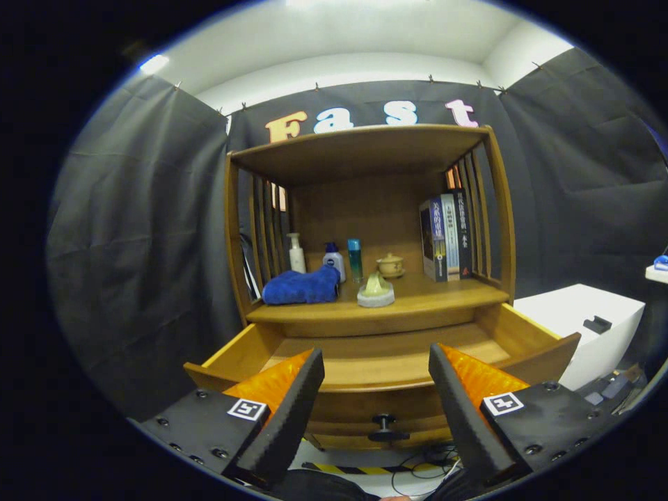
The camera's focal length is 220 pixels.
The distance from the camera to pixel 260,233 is 612 mm.
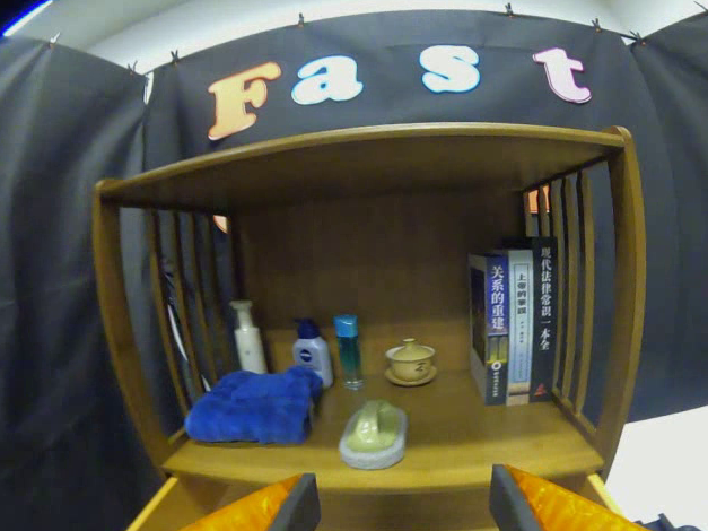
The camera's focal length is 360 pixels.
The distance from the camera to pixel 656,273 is 894 mm.
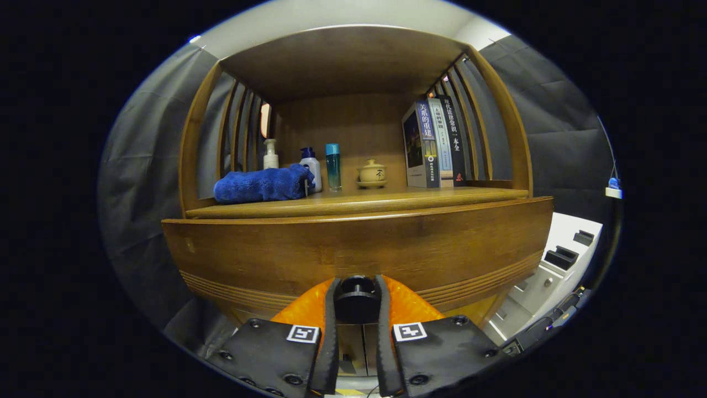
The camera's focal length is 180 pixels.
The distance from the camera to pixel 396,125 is 542 mm.
